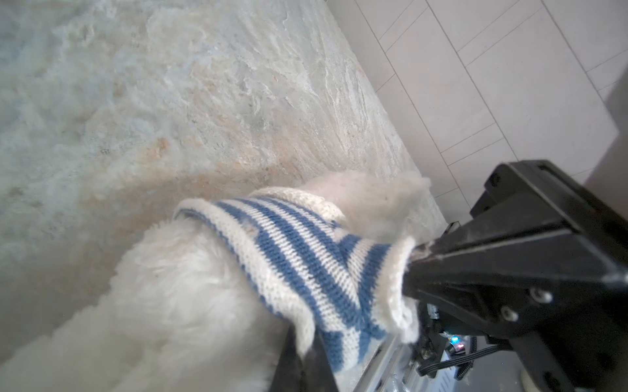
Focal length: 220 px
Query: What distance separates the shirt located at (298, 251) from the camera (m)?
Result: 0.094 m
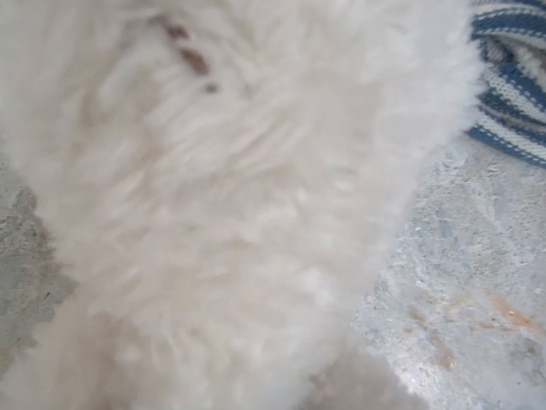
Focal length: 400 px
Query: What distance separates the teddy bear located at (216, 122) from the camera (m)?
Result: 0.057 m
